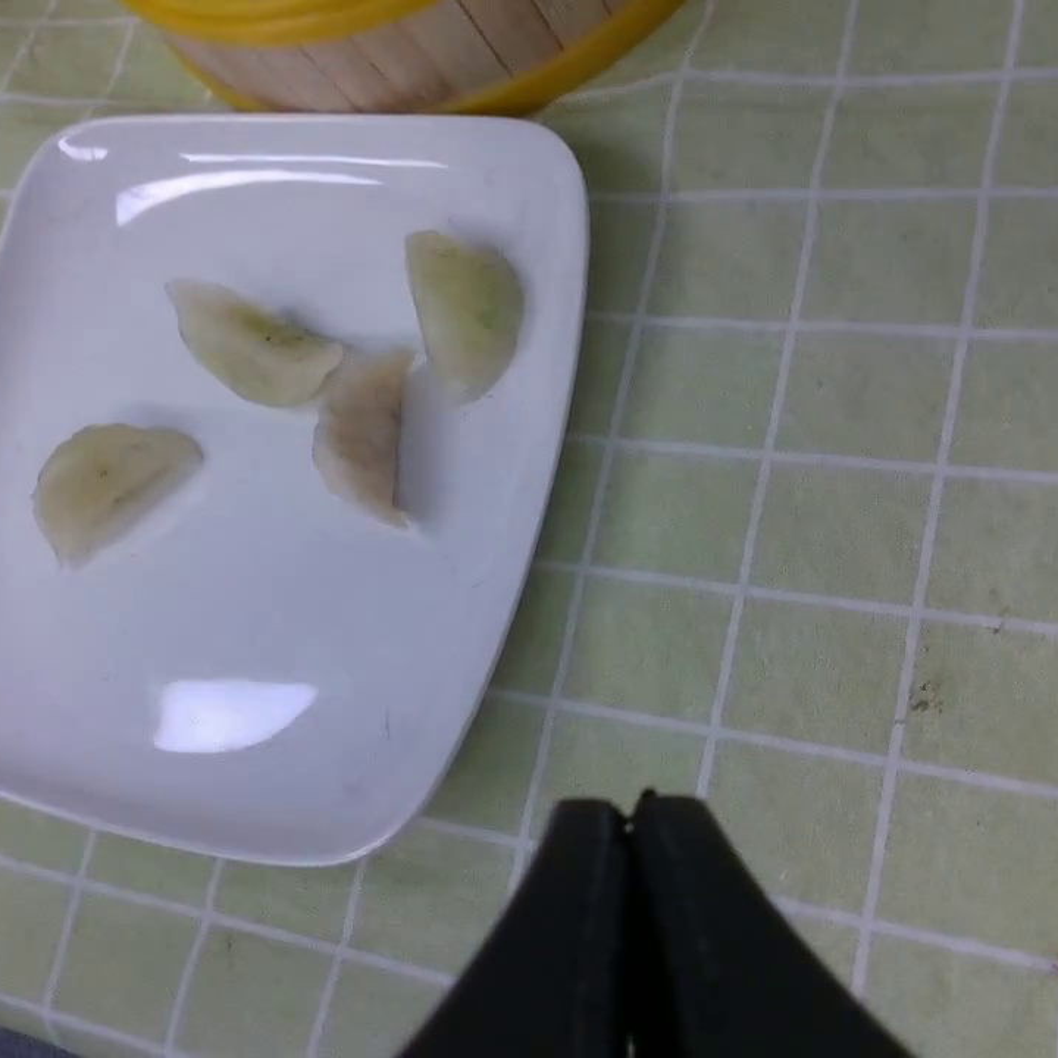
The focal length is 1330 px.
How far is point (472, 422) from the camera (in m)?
0.397
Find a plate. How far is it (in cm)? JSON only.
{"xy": [202, 616], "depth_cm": 42.4}
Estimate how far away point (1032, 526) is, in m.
0.331
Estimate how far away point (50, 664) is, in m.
0.443
